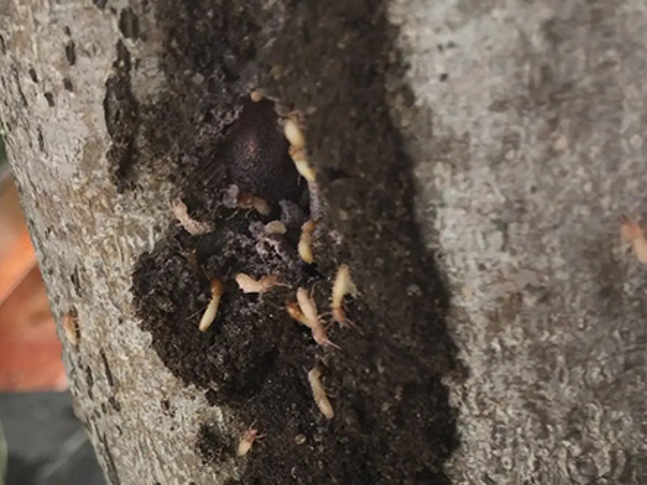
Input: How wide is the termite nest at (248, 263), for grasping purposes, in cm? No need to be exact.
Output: 3 centimeters.
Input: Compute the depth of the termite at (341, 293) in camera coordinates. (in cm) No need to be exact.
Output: 17 centimeters.
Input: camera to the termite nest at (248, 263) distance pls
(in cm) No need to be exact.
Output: 18 centimeters.
